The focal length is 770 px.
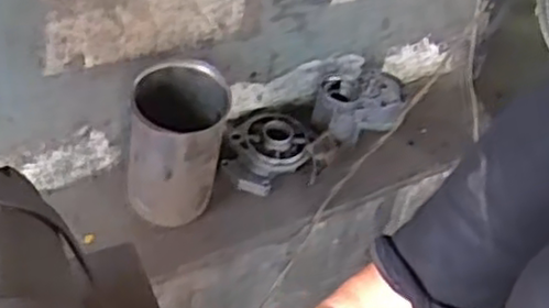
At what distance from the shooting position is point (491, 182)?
1.529 feet

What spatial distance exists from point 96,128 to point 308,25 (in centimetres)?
33.9

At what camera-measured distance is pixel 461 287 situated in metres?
0.463

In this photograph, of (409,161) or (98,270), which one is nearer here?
(98,270)

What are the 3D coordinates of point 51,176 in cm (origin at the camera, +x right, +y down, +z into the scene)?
(-30.5, 3.1, 104.8)

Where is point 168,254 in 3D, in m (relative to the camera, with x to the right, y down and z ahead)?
(-0.141, 0.134, 1.022)

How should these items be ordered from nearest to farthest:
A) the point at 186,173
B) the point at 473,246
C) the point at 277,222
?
the point at 473,246, the point at 186,173, the point at 277,222

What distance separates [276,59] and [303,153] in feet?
0.473

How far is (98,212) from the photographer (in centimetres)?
108.4

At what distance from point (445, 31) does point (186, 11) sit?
0.519 m

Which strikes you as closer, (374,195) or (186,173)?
(186,173)

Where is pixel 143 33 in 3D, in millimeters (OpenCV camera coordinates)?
(-167, -153, 975)

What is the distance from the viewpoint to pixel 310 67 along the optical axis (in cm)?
118.5

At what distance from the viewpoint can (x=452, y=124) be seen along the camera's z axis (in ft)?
4.182

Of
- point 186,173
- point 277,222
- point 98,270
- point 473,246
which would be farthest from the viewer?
point 277,222

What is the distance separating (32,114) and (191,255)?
0.275 meters

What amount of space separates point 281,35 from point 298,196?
0.775 ft

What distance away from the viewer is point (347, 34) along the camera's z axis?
1.184 metres

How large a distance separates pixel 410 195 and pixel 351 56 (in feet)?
0.783

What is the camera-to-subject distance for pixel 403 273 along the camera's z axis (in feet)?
1.550

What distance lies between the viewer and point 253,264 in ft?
3.662

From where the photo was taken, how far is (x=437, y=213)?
486 millimetres

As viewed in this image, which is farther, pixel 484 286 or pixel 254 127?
pixel 254 127
